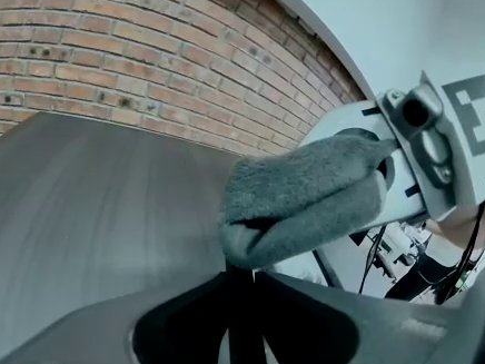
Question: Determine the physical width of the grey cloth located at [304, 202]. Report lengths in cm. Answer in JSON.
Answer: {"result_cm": 5.7}

